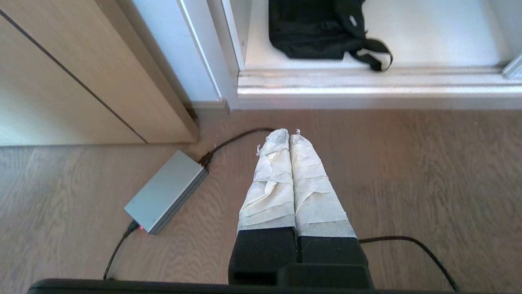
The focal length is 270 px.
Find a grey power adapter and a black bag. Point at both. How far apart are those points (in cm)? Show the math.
Grey power adapter: at (164, 194), depth ≈ 71.3 cm
Black bag: at (316, 27), depth ≈ 76.0 cm
Gap across the image ≈ 63.4 cm
Depth gap = 76.0 − 71.3 = 4.7 cm
Straight-line distance = √(gap across the image² + depth gap²) = √(63.4² + 4.7²) = 63.6 cm
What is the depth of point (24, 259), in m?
0.742
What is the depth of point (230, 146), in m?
0.819
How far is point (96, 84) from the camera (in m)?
0.552
